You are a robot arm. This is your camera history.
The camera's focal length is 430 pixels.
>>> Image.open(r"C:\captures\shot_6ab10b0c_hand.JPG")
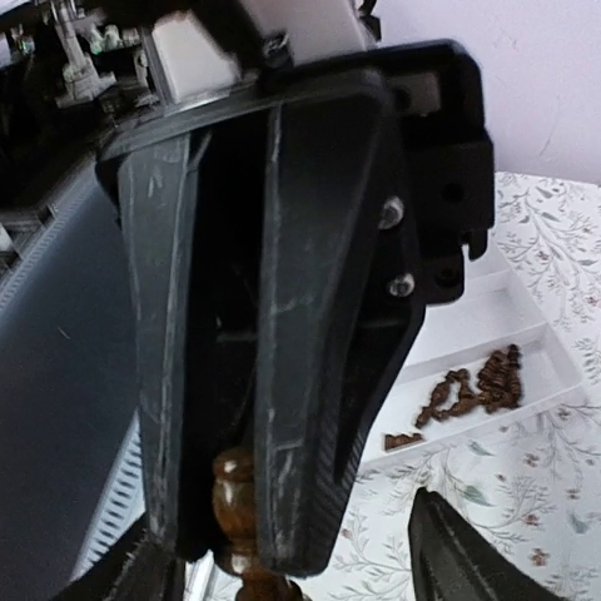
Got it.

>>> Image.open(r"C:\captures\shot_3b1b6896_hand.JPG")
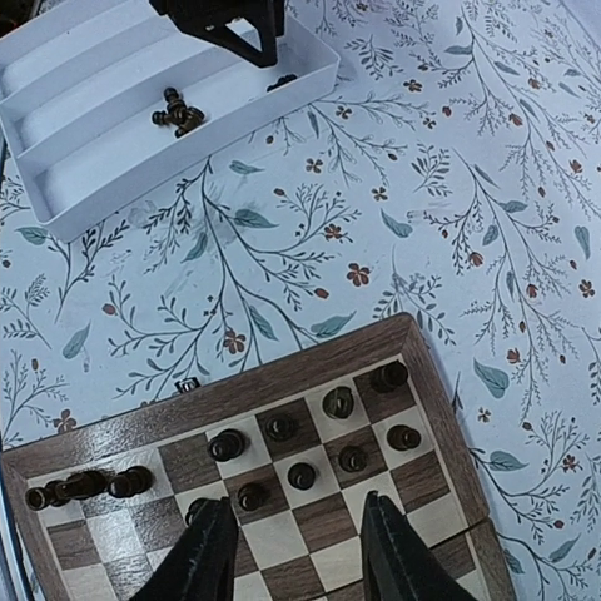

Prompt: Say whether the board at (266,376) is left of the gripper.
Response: Yes

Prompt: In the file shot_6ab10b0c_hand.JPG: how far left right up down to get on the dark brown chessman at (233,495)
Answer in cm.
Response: Left 1.0 cm and up 3.6 cm

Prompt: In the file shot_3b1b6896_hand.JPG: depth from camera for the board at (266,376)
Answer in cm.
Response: Approx. 24.6 cm

